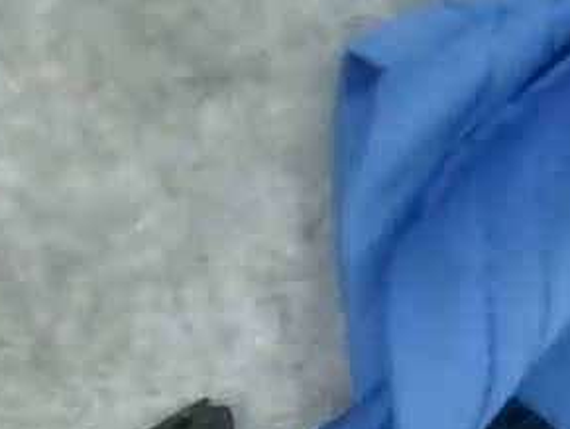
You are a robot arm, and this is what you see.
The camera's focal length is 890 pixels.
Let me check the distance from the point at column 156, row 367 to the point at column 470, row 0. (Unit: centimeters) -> Close to 5.9 cm.
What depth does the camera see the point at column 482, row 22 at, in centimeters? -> Maybe 9.8 cm.
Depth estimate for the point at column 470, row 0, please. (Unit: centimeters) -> It's about 9.9 cm away.
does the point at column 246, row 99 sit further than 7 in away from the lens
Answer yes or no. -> No.
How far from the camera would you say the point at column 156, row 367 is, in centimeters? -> Close to 11.5 cm.
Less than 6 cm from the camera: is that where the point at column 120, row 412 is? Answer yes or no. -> No.
